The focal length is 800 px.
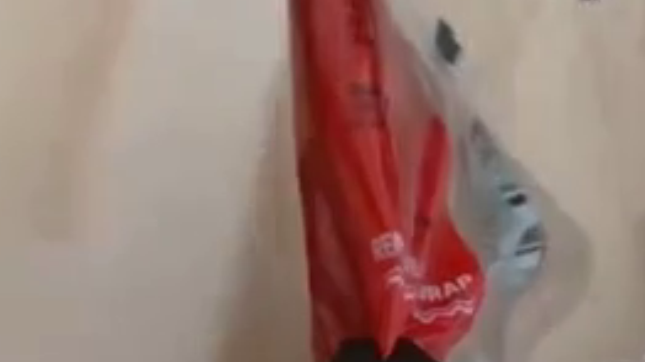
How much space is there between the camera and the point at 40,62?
21.7 cm

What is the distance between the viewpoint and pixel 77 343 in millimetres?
185

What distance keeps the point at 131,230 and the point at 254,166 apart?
0.039m

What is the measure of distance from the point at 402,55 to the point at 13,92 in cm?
12.8

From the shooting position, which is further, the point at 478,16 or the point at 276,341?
the point at 478,16

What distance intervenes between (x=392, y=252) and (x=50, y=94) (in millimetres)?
139

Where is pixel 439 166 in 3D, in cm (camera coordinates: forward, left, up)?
(11.9, -1.7, 0.2)

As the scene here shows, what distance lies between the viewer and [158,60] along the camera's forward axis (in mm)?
228

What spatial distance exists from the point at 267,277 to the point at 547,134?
10.6cm

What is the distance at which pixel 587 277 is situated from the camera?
0.234 meters

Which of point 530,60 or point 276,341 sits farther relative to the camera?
point 530,60

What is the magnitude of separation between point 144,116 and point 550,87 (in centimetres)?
13.2

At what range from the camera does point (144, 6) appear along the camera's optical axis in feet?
0.772

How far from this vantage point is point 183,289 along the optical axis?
198 mm

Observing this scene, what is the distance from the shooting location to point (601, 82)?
0.886 feet

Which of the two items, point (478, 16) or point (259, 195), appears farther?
point (478, 16)

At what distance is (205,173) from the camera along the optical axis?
0.706 ft

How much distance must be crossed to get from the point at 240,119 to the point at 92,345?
0.076 metres

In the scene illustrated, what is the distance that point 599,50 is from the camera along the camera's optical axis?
0.277 m

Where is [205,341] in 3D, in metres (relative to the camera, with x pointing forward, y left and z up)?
(0.194, 0.029, -0.039)

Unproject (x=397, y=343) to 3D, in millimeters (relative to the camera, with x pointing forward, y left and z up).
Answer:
(101, -10, -21)
